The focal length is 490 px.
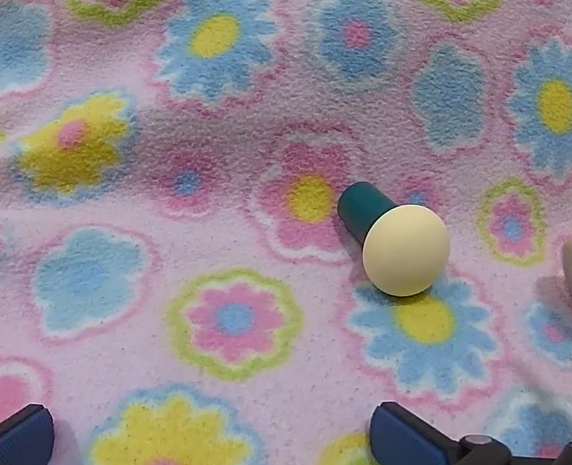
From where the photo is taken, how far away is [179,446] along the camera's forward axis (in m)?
0.13

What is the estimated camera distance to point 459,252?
0.23m

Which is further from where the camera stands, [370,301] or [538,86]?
[538,86]

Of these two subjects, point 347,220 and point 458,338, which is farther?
point 347,220

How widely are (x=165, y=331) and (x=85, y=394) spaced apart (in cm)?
3.7

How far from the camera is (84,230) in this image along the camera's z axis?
0.647 ft

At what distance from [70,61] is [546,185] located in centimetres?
26.3

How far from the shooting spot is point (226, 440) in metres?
0.13

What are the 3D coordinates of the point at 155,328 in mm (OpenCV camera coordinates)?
(-46, 34, 165)

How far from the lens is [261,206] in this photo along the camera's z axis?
0.23 meters

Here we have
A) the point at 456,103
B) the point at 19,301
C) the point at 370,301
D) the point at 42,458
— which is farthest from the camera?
the point at 456,103

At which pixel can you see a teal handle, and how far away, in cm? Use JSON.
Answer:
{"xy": [364, 207], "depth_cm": 20.8}

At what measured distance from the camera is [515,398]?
0.512 ft

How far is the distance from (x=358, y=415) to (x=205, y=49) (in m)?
0.18

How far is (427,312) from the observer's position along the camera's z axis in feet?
0.63

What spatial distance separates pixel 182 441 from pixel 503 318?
0.459 feet

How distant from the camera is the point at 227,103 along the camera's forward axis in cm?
22.1

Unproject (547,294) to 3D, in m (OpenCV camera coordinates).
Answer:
(0.126, 0.025, 0.207)
